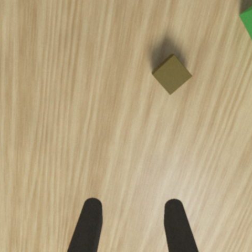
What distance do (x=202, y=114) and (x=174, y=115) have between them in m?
0.026

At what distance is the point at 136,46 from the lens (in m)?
0.198

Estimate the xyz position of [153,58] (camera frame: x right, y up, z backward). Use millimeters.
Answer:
(25, 60, -200)

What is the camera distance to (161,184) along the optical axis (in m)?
0.240

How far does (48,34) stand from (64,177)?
146 millimetres

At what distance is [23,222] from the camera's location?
10.81 inches

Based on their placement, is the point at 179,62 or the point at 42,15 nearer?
the point at 179,62

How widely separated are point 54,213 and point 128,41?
0.211m

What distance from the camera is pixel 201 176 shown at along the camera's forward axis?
233 millimetres

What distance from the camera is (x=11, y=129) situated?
0.773 ft

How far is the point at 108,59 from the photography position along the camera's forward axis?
0.669 ft

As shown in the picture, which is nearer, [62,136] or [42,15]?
[42,15]

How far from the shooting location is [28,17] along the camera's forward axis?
0.199 meters

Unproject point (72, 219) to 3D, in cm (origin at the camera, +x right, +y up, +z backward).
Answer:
(-6.4, -11.1, -26.6)

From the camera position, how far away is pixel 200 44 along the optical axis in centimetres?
19.2

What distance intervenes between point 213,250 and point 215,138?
144 millimetres

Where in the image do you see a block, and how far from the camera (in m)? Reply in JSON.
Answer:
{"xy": [171, 74], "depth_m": 0.180}
